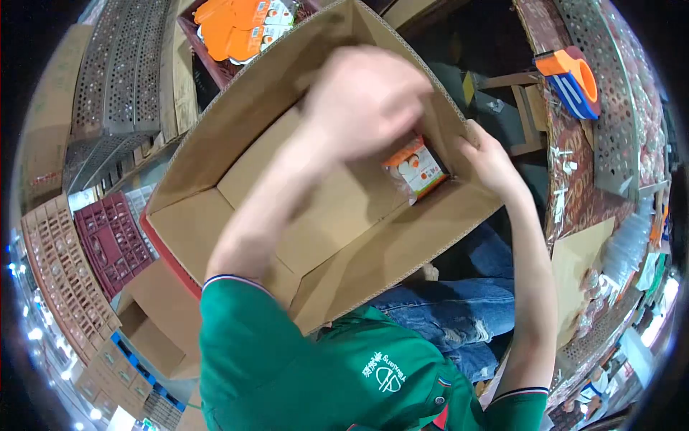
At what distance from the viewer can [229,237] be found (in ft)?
0.762

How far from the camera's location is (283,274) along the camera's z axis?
570mm

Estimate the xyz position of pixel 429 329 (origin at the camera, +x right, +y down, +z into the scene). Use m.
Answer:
(0.154, 0.209, 0.371)

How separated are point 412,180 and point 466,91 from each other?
18.79 inches

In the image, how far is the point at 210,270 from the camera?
241mm

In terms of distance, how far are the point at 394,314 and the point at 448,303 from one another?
0.379 ft

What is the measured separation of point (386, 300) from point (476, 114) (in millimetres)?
700

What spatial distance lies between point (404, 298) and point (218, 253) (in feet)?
1.195

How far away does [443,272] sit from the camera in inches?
20.98

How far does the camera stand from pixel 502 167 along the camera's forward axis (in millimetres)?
237

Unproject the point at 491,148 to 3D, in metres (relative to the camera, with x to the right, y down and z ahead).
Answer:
(0.193, -0.097, 0.243)

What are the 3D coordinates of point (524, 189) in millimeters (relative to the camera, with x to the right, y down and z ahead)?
(236, -41, 228)

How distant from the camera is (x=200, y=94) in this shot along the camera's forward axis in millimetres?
620

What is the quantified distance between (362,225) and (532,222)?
40.9 cm

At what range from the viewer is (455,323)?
1.197ft

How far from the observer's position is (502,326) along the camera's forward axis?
35.5cm

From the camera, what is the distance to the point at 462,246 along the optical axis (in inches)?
20.41
